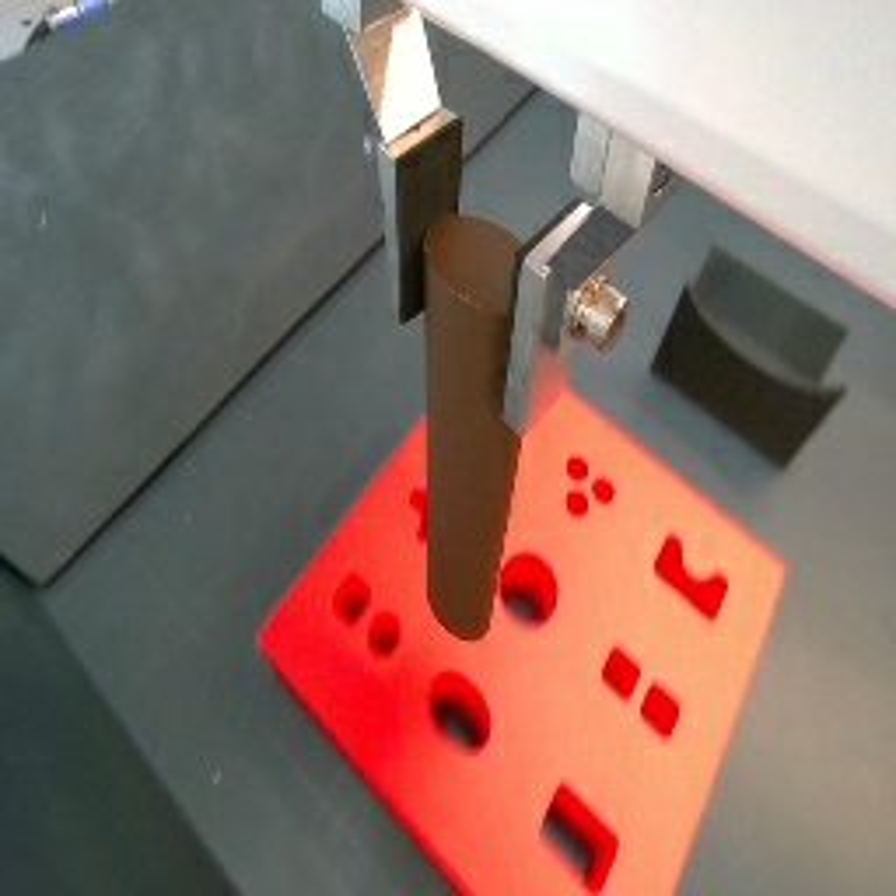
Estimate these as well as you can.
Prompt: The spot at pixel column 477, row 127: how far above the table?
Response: 1.7 cm.

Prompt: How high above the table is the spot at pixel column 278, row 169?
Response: 7.1 cm.

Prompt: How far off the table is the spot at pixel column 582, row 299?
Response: 26.9 cm.

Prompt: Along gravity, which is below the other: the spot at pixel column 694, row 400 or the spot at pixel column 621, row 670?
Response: The spot at pixel column 694, row 400.

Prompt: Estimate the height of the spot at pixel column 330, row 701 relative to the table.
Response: 4.9 cm.

